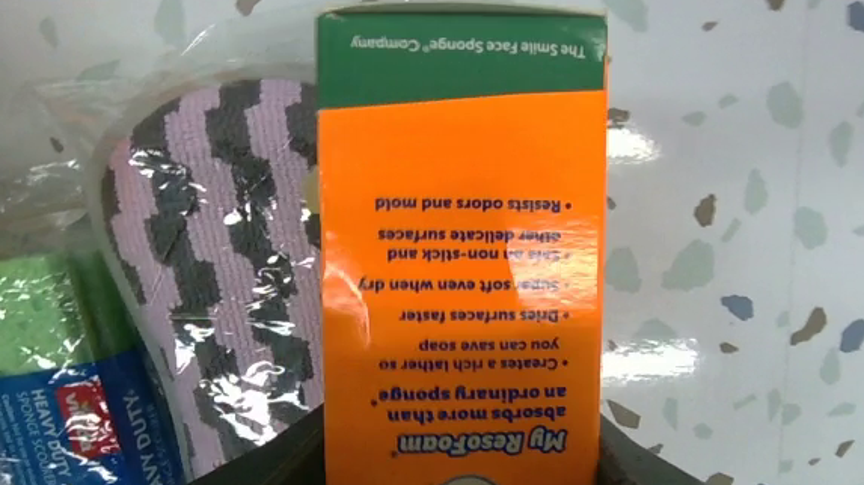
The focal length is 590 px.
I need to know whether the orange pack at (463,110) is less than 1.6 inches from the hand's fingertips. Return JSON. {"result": false}
